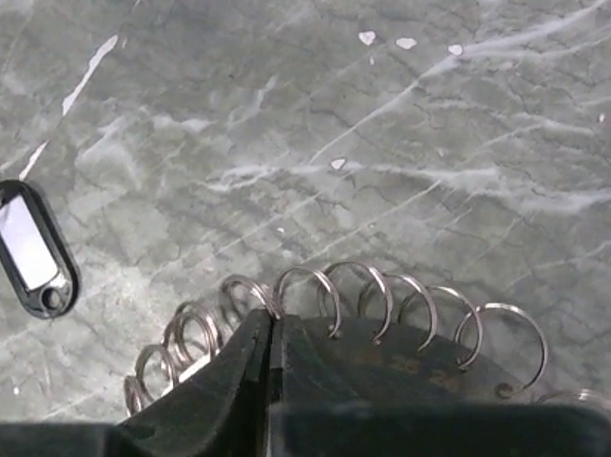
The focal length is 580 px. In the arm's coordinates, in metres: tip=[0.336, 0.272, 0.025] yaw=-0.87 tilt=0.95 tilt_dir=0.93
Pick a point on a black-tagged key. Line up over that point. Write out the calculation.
Black-tagged key: pixel (21, 246)
Spot straight below the gripper: (303, 314)
Error right in the image ≈ -0.095 m
Error up in the image ≈ 0.020 m
Image right, in the arm's axes = (cos(yaw), sin(yaw)) = (cos(-0.87), sin(-0.87)) = (0.645, -0.764)
Image up, in the arm's axes = (-sin(yaw), cos(yaw)) = (0.764, 0.645)
Move = error right × image right + error up × image up = -0.095 × (0.645, -0.764) + 0.020 × (0.764, 0.645) = (-0.046, 0.085) m
Goal = tip + move = (0.336, 0.272) + (-0.046, 0.085) = (0.290, 0.357) m
Distance to move = √((-0.046)² + 0.085²) = 0.097 m
Lined up before the move (within 0.02 m)? 0.097 ≥ 0.02, so no
